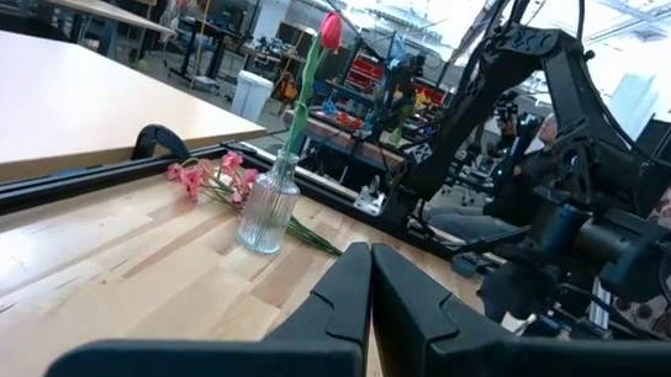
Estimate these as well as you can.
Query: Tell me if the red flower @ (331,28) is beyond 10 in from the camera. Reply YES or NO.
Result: YES
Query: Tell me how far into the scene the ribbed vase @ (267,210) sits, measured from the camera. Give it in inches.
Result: 19.1 in
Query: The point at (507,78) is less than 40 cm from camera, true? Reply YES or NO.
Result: NO
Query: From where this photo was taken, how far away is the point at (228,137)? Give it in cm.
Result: 98.1 cm
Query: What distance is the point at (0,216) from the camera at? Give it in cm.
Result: 37.1 cm
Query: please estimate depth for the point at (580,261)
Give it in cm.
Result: 39.5 cm
